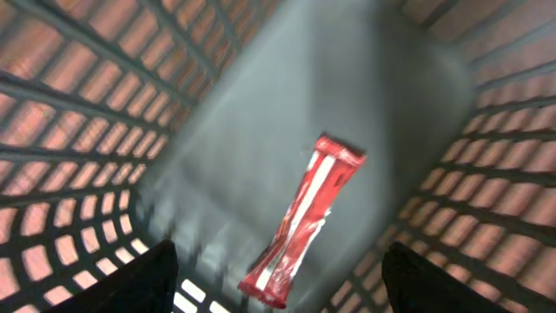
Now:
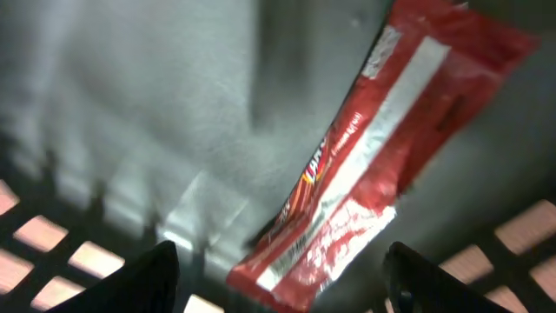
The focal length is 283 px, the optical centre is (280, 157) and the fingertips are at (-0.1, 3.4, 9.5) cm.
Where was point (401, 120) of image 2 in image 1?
[321, 184]
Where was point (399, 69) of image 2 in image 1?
[319, 166]
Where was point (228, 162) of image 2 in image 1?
[246, 213]
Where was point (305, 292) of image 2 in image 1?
[282, 285]
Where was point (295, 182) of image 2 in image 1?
[279, 223]
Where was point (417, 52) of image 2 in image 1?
[325, 160]
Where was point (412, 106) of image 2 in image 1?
[325, 178]
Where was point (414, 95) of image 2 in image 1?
[326, 176]
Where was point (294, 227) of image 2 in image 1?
[279, 242]
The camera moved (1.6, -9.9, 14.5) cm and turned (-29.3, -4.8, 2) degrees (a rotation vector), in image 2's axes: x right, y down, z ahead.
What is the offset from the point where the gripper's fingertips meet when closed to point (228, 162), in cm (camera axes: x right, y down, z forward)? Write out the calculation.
Match in image 1: (246, 213)
Lens distortion: small
Without the rotation = (246, 213) rotated by (29.3, 4.8, -2) degrees = (269, 65)
Disparity in y = 65 - 162 = -97 px
Pixels from centre = 65 - 157 = -92 px
Depth = (focal length * move down - pixels from centre * move ahead) / disparity = (283 * (-9.9) - (-92) * 14.5) / (-97) = (-2801.7 - (-1334)) / (-97) = -1467.7 / (-97) = 15.1 cm
Right of the camera = (x - centre x) * depth / focal length = (228 - 280) * 15.1 / 283 = -2.8 cm
Down from the camera = (y - centre y) * depth / focal length = (162 - 157) * 15.1 / 283 = 0.3 cm
From the fingertips = (right, down, depth) - fingertips = (-2.8, 0.3, 15.1) - (-0.1, 3.4, 9.5) = (-2.7, -3.1, 5.6) cm
If I closed now, would that point be between the fingertips? no
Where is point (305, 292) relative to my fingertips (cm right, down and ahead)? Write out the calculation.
Match in image 1: (282, 285)
Lens distortion: small
Without the rotation = (282, 285) rotated by (29.3, 4.8, -2) degrees = (307, 132)
Disparity in y = 132 - 292 = -160 px
Pixels from centre = 132 - 157 = -25 px
Depth = (focal length * move down - pixels from centre * move ahead) / disparity = (283 * (-9.9) - (-25) * 14.5) / (-160) = (-2801.7 - (-362.5)) / (-160) = -2439.2 / (-160) = 15.2 cm
Right of the camera = (x - centre x) * depth / focal length = (305 - 280) * 15.2 / 283 = 1.3 cm
Down from the camera = (y - centre y) * depth / focal length = (292 - 157) * 15.2 / 283 = 7.3 cm
From the fingertips = (right, down, depth) - fingertips = (1.3, 7.3, 15.2) - (-0.1, 3.4, 9.5) = (1.4, 3.9, 5.7) cm
If I closed now, would that point be between the fingertips? no
